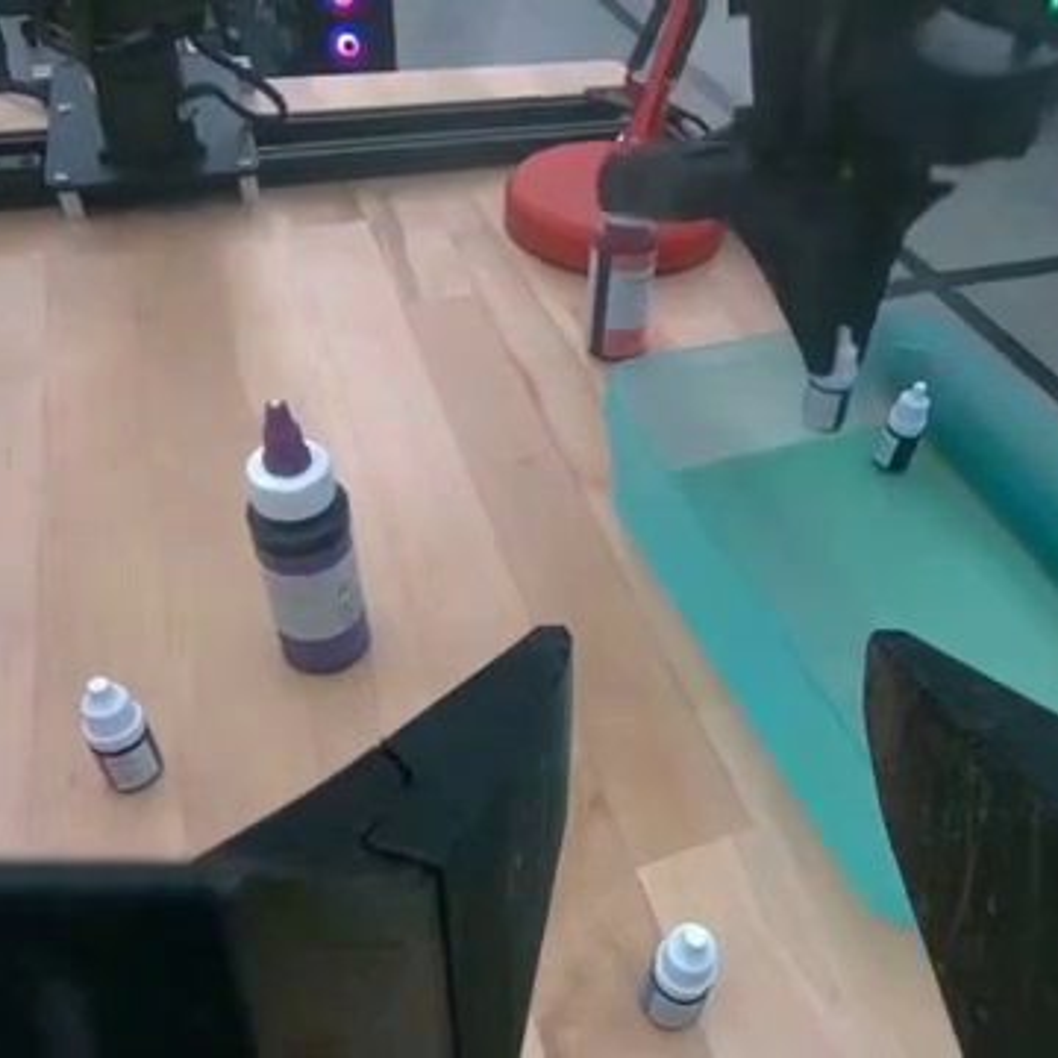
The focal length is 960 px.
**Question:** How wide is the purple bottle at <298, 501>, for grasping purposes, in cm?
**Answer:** 3.1 cm.

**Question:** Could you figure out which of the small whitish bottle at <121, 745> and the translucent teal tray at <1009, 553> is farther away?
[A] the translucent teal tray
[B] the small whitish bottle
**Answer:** A

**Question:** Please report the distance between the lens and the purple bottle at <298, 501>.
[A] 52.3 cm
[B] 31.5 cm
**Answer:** B

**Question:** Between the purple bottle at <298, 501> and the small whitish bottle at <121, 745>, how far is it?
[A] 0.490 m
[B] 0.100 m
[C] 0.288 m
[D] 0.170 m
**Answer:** B

